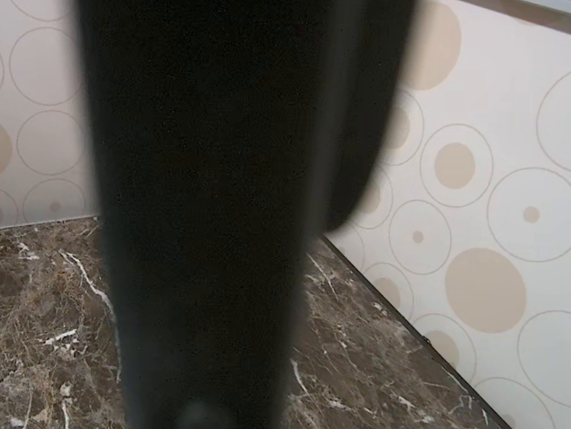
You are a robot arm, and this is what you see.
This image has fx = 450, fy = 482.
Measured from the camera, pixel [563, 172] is 559 mm away.
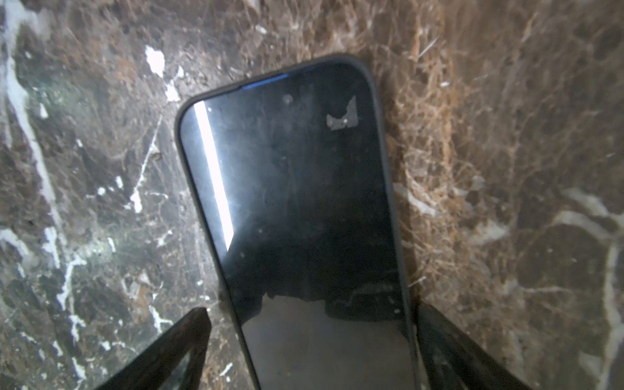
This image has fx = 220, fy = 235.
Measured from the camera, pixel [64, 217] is 103 mm away.
